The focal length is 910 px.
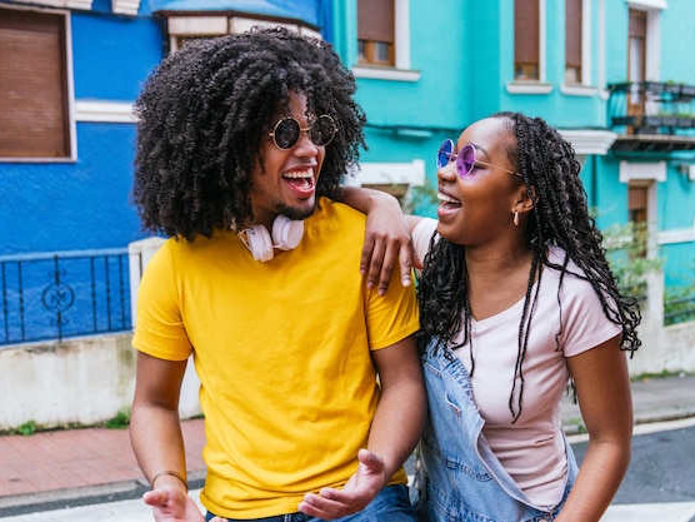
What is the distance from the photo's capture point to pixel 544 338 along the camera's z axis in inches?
89.1

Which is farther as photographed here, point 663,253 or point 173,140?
point 663,253

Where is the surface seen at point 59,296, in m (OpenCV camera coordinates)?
(-2.82, 0.34, 8.96)

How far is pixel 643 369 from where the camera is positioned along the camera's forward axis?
12.8 m

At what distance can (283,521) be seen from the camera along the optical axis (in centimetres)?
226

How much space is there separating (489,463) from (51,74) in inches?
333

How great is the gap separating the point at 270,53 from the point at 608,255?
1184 centimetres

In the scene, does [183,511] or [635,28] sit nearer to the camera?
[183,511]

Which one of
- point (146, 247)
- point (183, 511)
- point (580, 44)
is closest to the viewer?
point (183, 511)

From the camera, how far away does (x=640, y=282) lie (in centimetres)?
1294

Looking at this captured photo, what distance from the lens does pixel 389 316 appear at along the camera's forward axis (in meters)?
2.41

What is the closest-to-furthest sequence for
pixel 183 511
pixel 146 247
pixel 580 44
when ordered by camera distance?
pixel 183 511 → pixel 146 247 → pixel 580 44

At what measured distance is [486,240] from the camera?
2435 mm

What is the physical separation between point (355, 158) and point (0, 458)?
569 centimetres

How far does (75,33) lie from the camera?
9653 millimetres

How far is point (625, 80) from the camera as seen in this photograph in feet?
54.0

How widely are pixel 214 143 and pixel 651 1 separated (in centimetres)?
1599

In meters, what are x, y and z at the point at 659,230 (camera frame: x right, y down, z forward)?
(5.99, -0.58, 17.43)

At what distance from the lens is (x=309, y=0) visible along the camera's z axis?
11.3 meters

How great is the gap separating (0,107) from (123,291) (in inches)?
87.8

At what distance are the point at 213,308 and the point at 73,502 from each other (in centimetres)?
459

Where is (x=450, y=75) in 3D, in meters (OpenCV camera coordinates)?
(1.54, -2.76, 13.55)

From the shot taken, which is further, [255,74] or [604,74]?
[604,74]
